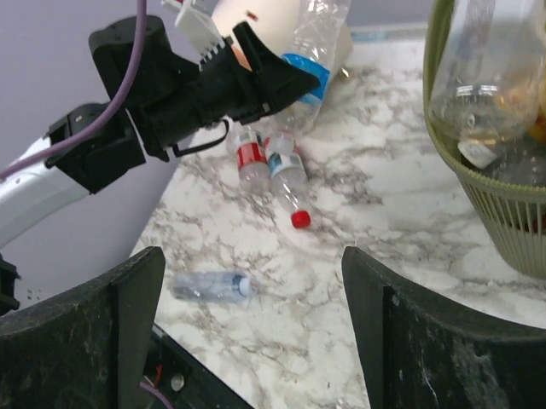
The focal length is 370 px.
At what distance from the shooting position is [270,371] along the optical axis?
1.911 ft

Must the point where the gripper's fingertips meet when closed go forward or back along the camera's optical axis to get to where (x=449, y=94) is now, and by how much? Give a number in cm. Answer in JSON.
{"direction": "forward", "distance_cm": 10.1}

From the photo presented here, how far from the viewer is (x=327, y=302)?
1.899ft

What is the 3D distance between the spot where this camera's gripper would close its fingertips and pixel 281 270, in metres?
0.51

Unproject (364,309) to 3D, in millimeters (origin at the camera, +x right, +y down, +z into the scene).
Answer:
(29, 33, 116)

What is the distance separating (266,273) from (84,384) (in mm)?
585

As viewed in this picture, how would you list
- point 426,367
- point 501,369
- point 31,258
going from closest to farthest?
point 501,369, point 426,367, point 31,258

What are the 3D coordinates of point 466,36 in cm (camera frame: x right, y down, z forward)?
(12.4, -10.8, 23.8)

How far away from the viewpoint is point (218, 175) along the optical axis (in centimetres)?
84.0

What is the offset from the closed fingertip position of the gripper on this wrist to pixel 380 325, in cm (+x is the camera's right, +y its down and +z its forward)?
(3.8, 1.3, -4.9)

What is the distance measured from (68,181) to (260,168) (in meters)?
0.40

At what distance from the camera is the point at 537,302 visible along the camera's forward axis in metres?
0.44

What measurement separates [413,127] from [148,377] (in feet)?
2.14

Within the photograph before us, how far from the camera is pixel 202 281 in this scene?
0.72 meters

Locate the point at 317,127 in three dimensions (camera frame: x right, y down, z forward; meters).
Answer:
(0.089, -0.153, 0.737)

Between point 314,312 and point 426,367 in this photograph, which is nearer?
point 426,367

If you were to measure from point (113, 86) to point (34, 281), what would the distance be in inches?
25.96

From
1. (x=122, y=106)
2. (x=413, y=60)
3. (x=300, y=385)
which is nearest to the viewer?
(x=122, y=106)

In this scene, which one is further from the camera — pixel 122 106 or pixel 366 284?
pixel 122 106

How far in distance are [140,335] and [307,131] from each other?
26.22 inches

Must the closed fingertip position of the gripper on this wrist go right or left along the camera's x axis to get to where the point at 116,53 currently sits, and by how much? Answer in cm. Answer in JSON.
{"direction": "left", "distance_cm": 12.6}

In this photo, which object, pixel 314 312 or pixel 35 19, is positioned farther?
pixel 35 19

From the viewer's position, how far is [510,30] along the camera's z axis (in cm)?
22.7

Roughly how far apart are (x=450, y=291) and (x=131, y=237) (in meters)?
0.75

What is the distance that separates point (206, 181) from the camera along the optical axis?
33.77 inches

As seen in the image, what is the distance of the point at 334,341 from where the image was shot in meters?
0.55

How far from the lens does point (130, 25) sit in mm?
328
